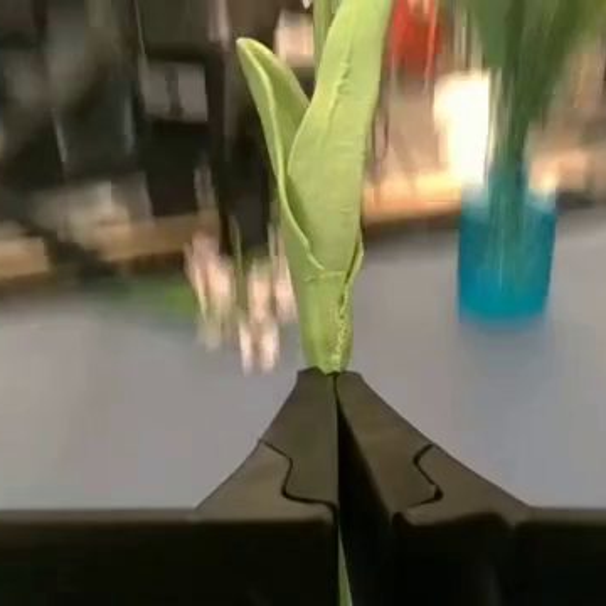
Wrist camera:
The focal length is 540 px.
Taking its longest dimension, the blue vase at (x=510, y=212) measures about 0.100 m.
